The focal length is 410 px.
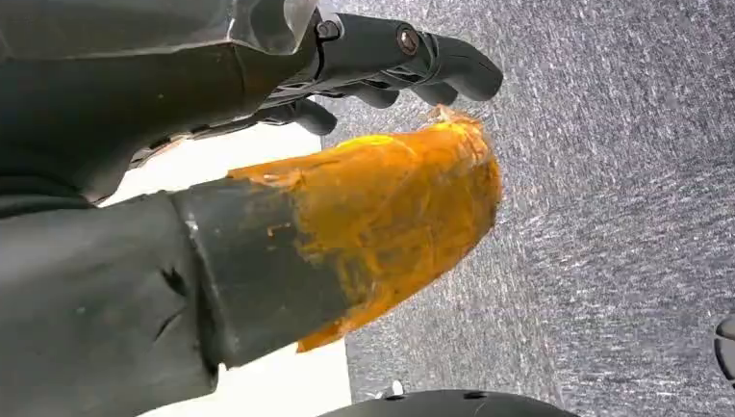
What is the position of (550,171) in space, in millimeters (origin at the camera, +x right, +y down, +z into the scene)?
(265, -53, 584)

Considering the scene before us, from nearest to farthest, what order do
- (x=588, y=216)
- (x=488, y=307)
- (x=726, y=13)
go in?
(x=726, y=13), (x=588, y=216), (x=488, y=307)

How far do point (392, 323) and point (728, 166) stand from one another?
0.726 m

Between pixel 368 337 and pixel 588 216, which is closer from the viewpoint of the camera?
pixel 588 216

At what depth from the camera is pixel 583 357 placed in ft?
1.801

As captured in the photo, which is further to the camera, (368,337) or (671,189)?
(368,337)

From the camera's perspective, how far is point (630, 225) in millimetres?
490

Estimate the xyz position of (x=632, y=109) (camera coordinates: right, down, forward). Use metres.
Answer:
(0.321, -0.120, 0.483)

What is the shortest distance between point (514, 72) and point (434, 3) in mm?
249

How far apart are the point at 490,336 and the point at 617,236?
290 millimetres

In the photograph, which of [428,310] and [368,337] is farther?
[368,337]

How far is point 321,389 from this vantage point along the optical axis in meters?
1.087

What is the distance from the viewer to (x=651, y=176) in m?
0.468

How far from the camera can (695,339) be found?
43.1cm

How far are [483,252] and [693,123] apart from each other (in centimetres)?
36.0

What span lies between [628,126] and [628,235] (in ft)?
0.438

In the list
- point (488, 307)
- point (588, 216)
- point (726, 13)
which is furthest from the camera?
point (488, 307)

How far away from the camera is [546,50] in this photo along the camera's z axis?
580 millimetres

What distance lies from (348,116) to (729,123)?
0.806 m

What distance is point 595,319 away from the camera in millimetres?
533

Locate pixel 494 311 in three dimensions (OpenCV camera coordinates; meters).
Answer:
(0.218, 0.176, 0.689)

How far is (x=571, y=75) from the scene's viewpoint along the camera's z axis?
0.550 meters

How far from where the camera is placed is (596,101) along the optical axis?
522 millimetres
